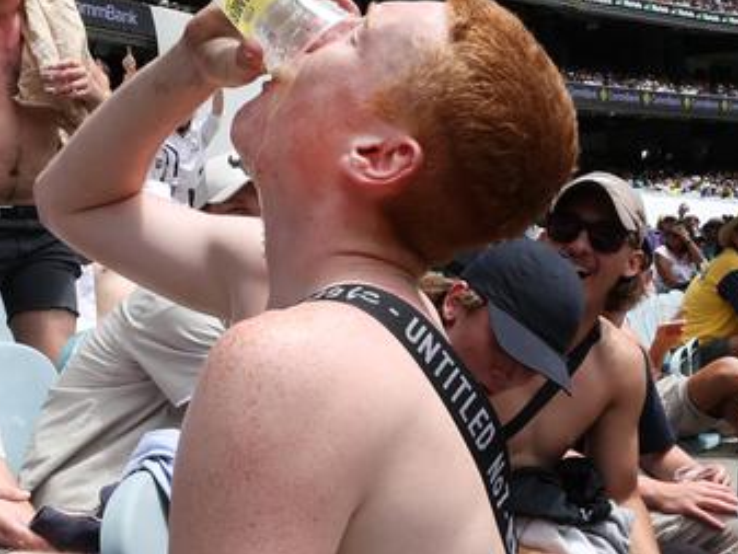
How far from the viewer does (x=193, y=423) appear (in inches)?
33.4

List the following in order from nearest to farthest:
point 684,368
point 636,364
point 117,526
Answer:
1. point 117,526
2. point 636,364
3. point 684,368

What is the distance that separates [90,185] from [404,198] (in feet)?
2.28

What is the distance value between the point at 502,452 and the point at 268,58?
21.6 inches

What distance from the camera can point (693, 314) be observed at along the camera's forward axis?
6538mm

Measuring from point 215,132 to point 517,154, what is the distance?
2.75 meters

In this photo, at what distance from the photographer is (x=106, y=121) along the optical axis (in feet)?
4.97

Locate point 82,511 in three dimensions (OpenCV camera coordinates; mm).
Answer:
(-589, 480, 2275)

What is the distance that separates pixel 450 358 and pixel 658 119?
4299cm

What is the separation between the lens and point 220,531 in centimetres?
80

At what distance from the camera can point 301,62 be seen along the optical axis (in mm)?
1071

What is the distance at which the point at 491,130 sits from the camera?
988 mm

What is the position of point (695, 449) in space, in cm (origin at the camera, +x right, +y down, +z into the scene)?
(158, 84, 552)

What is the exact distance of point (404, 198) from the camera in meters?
1.01

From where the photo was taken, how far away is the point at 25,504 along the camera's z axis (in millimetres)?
2250

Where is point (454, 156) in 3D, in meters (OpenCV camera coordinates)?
(0.07, -0.10, 1.00)

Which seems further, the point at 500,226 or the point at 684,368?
the point at 684,368

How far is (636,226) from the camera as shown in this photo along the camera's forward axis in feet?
9.95

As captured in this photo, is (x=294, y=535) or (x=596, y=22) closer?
(x=294, y=535)

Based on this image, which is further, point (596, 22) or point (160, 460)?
point (596, 22)

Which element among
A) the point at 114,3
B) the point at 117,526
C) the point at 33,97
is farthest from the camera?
the point at 114,3

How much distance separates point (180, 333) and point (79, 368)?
12.2 inches

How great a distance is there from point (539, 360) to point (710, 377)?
3.21 m
